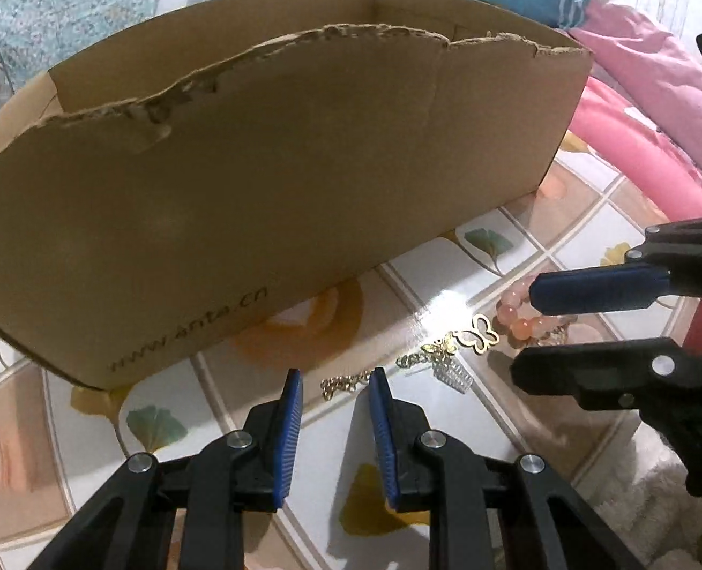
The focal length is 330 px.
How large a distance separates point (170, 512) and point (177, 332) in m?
0.07

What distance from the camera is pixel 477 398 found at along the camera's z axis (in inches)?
4.93

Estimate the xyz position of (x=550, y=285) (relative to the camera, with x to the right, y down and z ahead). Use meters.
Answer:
(0.077, 0.000, 0.111)

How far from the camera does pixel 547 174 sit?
0.704 ft

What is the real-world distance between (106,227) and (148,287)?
28mm

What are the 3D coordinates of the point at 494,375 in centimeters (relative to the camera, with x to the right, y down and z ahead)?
(6.4, 3.9, 13.1)

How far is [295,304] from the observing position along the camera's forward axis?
0.14m

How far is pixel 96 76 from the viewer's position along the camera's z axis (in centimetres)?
15.5

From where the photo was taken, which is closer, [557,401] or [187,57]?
[557,401]

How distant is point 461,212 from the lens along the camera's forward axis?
16.8 centimetres

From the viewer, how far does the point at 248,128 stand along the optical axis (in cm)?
6.9

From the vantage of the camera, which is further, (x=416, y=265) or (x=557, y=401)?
(x=416, y=265)

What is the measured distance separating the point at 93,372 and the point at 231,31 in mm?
260

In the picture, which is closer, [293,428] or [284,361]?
[293,428]

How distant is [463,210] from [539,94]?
0.251ft

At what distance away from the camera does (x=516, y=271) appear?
6.47 inches

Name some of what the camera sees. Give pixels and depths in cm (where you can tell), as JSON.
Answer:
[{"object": "butterfly pendant", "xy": [482, 334], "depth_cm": 14.3}, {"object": "chain", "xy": [345, 384]}, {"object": "desk", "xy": [447, 300], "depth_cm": 15.2}]

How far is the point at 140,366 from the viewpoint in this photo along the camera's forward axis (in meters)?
0.11
